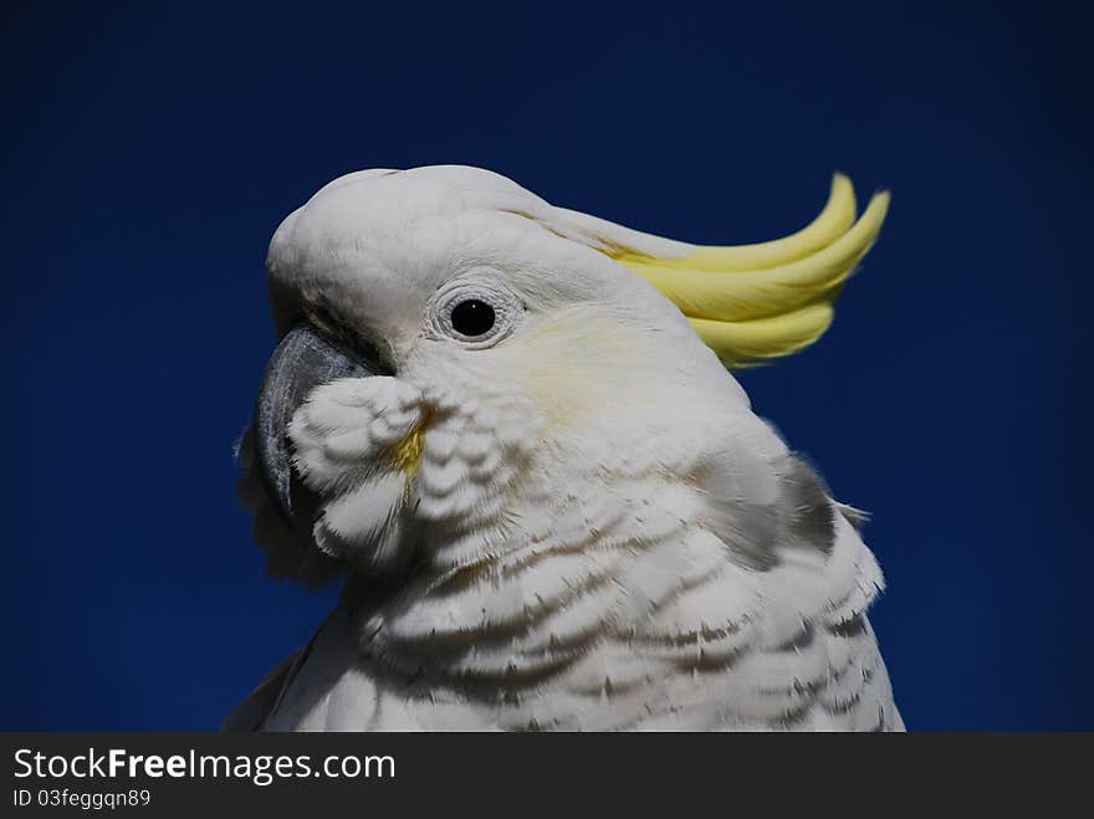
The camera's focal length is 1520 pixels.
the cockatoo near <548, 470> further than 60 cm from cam No.
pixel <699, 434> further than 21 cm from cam Yes.
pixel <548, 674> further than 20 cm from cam Yes.
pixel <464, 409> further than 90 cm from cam No.
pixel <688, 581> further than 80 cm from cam No.
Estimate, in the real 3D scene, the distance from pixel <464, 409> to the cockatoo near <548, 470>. approx 2.8 cm
